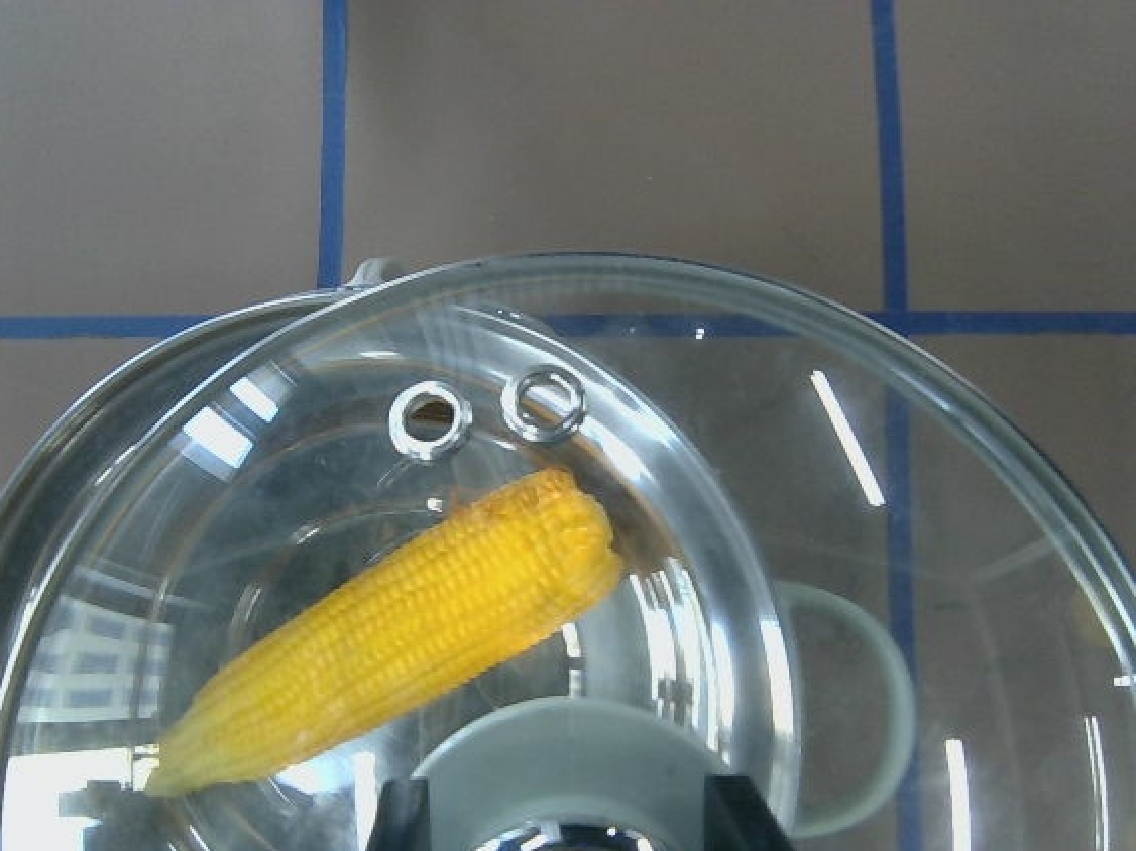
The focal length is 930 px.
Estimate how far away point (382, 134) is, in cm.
41.1
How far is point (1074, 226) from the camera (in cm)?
39.9
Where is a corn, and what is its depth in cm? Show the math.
Pixel: (487, 583)
Edges: (147, 786), (604, 512)
Size in the image = √((604 − 147)² + (786 − 512)²) = 533 px
True size ≈ 14.6 cm
Depth = focal length × true size / size in the image = 930 × 14.6 / 533 = 25.5 cm
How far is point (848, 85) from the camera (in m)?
0.407
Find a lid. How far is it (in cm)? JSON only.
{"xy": [868, 603], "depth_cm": 38.9}
